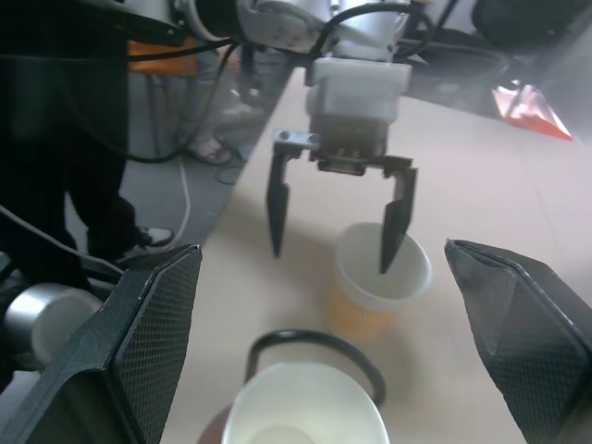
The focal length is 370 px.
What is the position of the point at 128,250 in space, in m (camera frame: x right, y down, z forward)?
(-0.527, 0.093, 1.177)

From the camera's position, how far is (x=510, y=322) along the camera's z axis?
72mm

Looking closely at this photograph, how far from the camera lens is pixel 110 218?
1035 mm

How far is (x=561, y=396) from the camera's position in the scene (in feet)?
0.198

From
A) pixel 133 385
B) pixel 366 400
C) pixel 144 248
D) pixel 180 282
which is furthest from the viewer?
pixel 144 248

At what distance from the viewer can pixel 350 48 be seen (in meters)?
0.245

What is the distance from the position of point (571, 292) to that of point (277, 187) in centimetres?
21.2

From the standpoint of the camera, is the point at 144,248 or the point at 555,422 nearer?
the point at 555,422

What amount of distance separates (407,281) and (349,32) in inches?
7.31

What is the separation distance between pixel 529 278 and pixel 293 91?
1.899 ft

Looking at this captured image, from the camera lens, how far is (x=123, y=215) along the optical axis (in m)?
1.077

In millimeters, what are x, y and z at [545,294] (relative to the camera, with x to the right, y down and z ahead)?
(46, 13, 65)

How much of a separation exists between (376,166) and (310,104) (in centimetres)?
6.2

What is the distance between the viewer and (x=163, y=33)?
29.2 centimetres

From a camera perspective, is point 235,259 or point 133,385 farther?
point 235,259

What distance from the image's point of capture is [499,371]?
3.03 inches

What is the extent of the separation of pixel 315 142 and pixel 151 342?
196 millimetres

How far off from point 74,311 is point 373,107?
1.137ft

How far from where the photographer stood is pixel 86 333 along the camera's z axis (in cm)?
6.2

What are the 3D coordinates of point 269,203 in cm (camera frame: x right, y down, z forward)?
(-1.6, -1.3, 26.9)

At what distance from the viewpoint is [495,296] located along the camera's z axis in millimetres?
77

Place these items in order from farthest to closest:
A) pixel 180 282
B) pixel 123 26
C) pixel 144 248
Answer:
1. pixel 144 248
2. pixel 123 26
3. pixel 180 282
